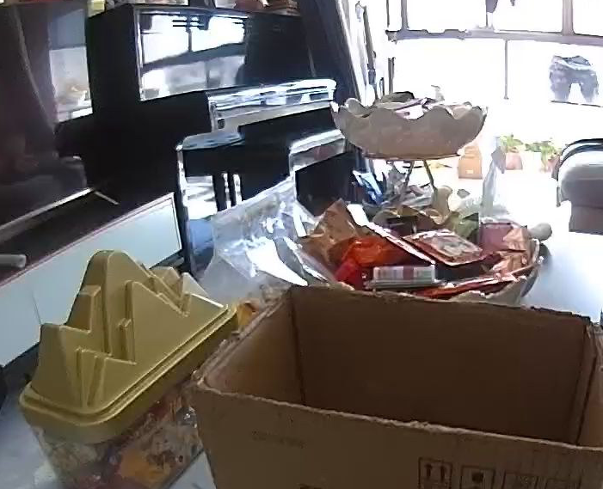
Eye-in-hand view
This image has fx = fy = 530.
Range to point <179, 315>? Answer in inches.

About 17.9 in.

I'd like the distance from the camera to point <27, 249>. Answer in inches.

Depth: 56.2 in.

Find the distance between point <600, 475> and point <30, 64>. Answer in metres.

Looks like 1.979 m.

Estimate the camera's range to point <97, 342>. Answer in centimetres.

Point <97, 342> sits about 39.7 cm away.

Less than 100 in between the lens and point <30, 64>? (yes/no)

yes

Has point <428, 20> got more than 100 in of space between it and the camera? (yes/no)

yes

